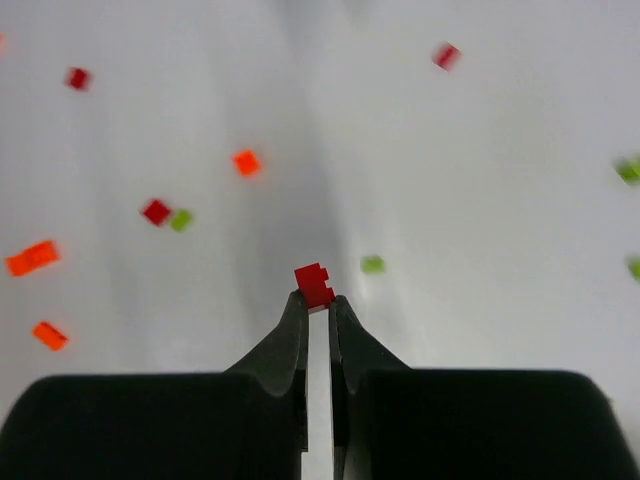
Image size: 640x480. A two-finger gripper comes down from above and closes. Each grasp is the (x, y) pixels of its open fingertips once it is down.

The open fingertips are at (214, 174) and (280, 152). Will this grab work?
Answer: Yes

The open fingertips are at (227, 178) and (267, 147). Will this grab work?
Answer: Yes

